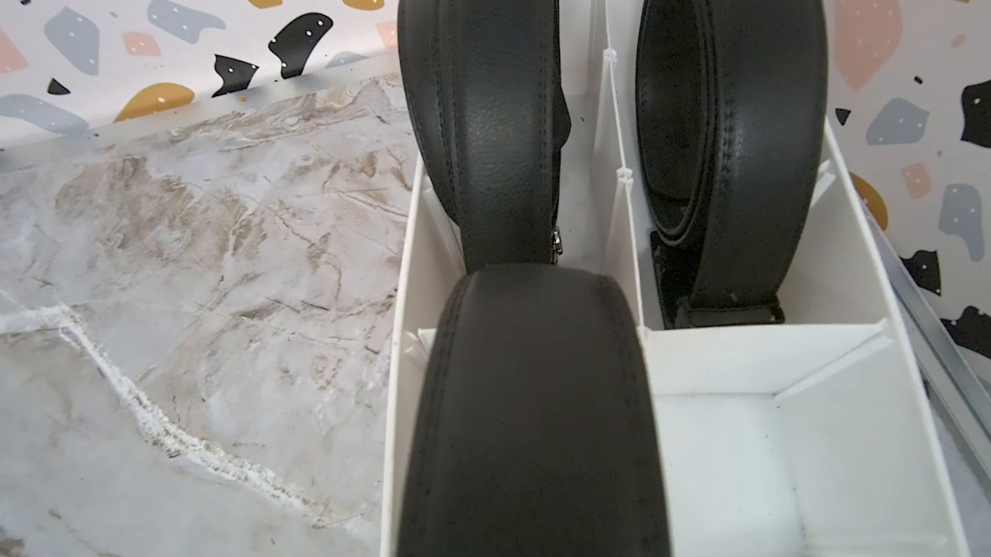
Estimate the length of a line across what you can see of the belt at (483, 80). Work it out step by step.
Real size ≈ 5.5 cm
Opposite edges: (405, 86), (560, 76)
Size in the image = √((560 - 405)² + (86 - 76)²) = 155 px
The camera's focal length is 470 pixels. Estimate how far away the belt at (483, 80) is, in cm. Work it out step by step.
Depth = focal length × real size / size in the image = 470 × 5.5 / 155 = 16.7 cm
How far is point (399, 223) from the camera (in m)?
0.27
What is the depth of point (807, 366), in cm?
18.2
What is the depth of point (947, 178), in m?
0.26
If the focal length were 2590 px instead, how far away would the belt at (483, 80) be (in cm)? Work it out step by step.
Depth = focal length × real size / size in the image = 2590 × 5.5 / 155 = 91.9 cm
